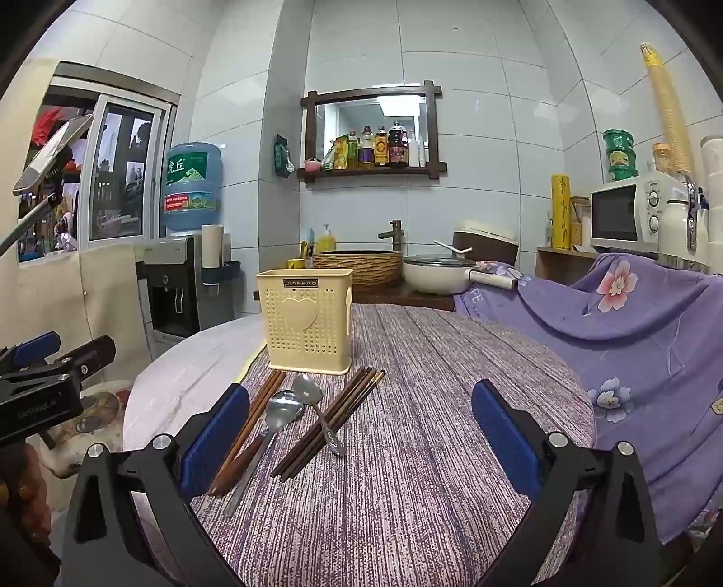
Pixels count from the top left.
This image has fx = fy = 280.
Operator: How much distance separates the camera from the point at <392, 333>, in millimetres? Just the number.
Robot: 612
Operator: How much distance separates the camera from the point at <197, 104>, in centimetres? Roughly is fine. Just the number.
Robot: 104
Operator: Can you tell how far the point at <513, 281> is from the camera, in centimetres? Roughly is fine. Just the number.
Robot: 80
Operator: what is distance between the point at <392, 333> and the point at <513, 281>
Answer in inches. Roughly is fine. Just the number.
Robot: 19
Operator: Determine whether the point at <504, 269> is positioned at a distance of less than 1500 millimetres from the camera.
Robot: Yes.
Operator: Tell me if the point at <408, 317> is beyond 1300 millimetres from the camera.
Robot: No.
